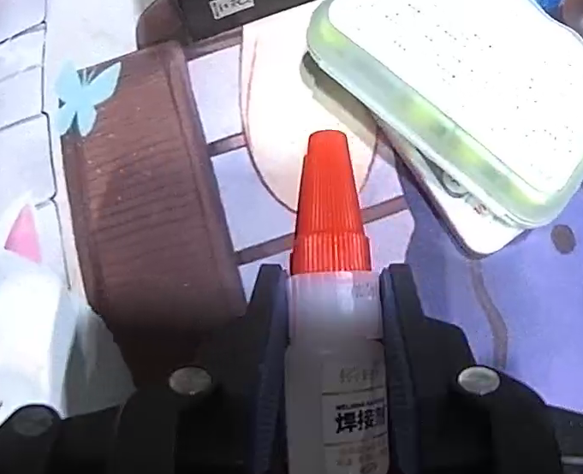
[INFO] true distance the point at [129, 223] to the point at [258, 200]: 4 centimeters
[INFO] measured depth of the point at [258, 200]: 14 centimeters
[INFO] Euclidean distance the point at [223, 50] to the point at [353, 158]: 5 centimeters
